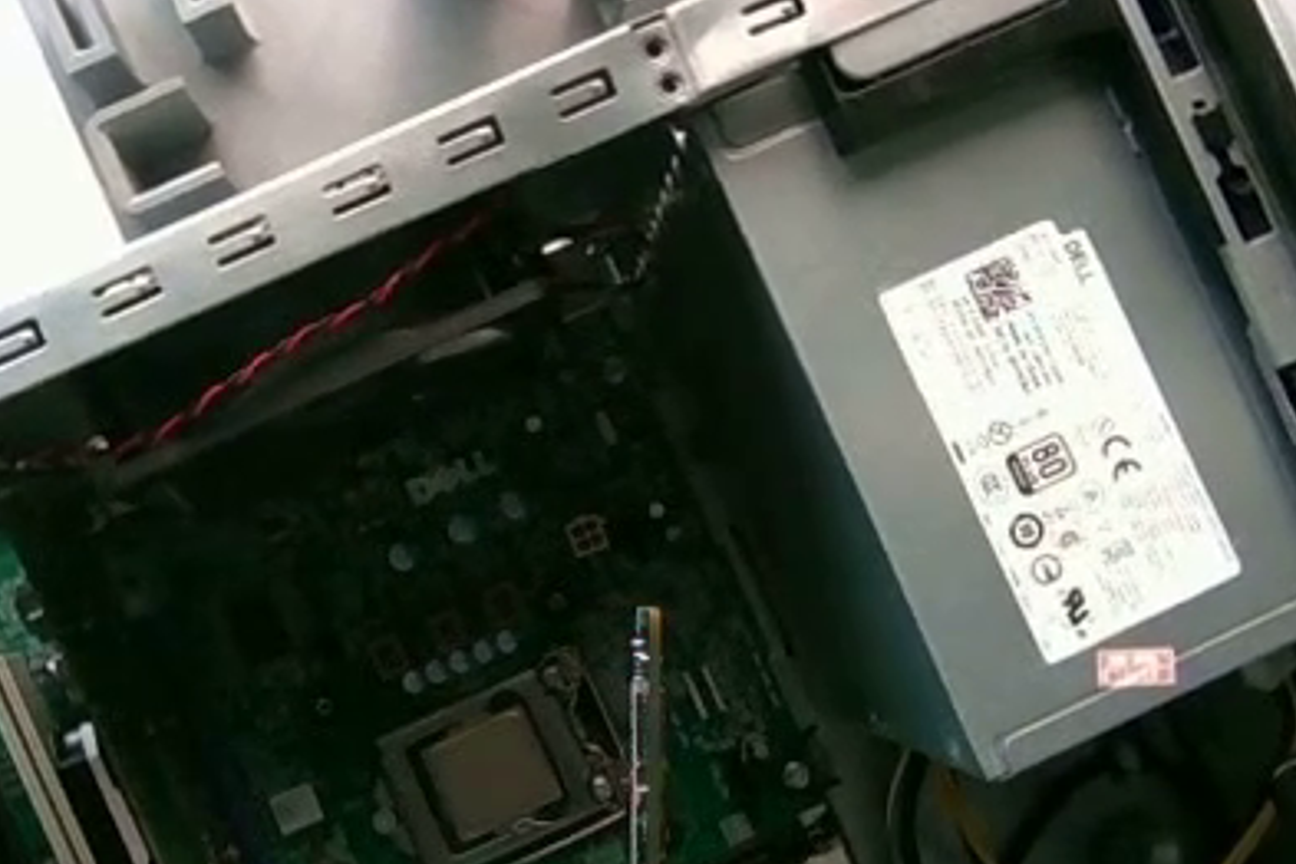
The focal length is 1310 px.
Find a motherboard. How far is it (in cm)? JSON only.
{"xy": [258, 730], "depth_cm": 38.2}
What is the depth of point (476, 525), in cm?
38.1
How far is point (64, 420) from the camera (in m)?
0.252
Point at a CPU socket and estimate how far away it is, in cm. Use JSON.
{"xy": [499, 773], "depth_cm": 37.8}
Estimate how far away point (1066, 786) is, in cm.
39.9
